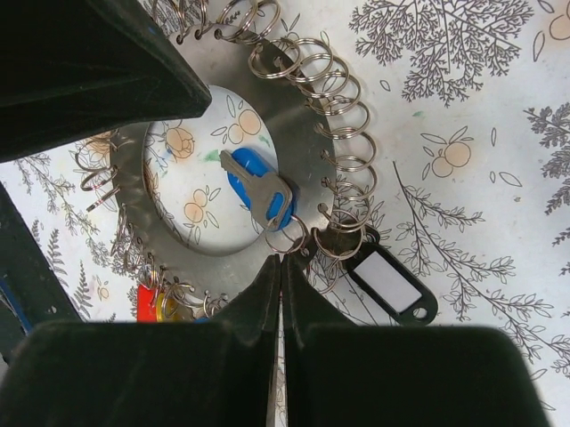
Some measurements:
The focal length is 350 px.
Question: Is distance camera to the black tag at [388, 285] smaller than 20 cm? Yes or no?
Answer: Yes

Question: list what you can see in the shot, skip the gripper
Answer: metal ring with wire loops, key with blue piece, black tag, red and yellow item, patterned cloth

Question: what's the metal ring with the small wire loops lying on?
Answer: a white plant-print cloth

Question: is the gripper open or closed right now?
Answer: open

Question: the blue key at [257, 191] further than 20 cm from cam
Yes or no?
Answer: No

